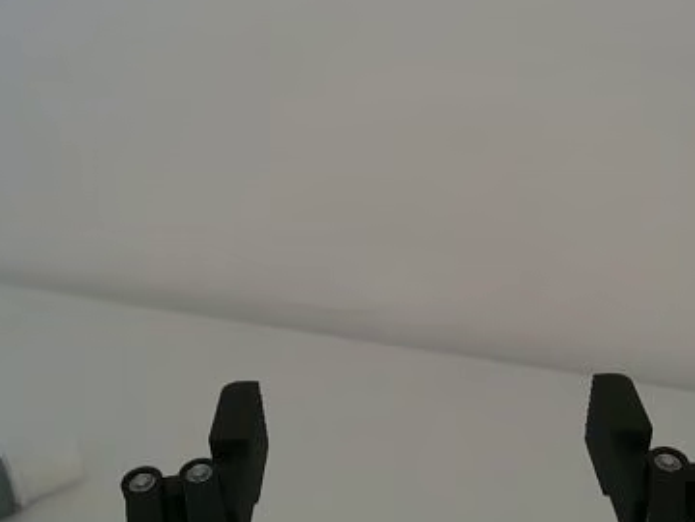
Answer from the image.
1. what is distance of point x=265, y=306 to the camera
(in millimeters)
435 mm
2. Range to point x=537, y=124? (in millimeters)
333 mm
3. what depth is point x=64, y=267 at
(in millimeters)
467 mm
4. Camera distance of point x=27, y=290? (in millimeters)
461 mm
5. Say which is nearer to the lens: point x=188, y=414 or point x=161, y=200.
Point x=188, y=414
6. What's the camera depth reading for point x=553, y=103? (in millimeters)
327 mm
